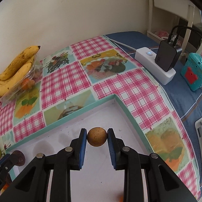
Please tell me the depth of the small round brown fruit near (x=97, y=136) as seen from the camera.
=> Seen from the camera, the small round brown fruit near (x=97, y=136) lies at a depth of 10.5 cm.
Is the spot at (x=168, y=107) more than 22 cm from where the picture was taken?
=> no
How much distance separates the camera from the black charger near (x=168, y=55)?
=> From where the picture was taken, the black charger near (x=168, y=55) is about 13.9 cm away.
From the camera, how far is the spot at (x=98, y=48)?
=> The z-distance from the camera to the spot at (x=98, y=48) is 27.2 cm.
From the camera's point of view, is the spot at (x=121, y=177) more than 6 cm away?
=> yes
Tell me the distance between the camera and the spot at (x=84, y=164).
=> The depth of the spot at (x=84, y=164) is 12.6 cm.
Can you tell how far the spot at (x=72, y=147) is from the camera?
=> The distance from the camera to the spot at (x=72, y=147) is 7.4 cm.
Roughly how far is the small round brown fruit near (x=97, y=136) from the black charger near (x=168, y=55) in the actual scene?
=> Going straight from the small round brown fruit near (x=97, y=136) to the black charger near (x=168, y=55) covers 19.5 cm.
